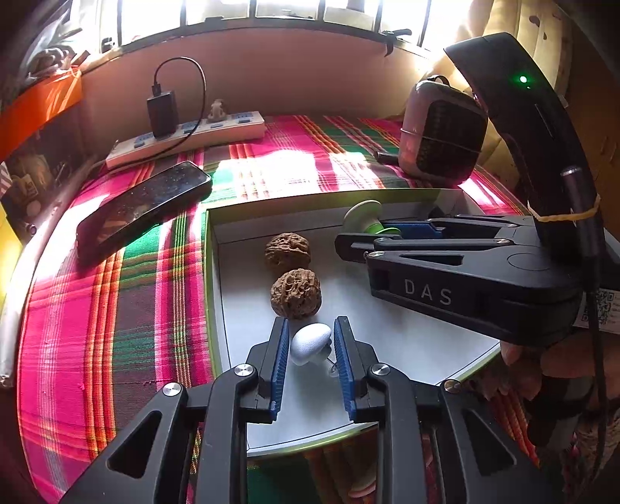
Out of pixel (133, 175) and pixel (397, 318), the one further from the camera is pixel (133, 175).
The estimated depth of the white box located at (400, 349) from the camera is 136 mm.
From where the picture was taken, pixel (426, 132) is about 220 mm away.
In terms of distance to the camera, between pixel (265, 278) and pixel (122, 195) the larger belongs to pixel (122, 195).
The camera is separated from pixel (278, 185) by 232 mm.
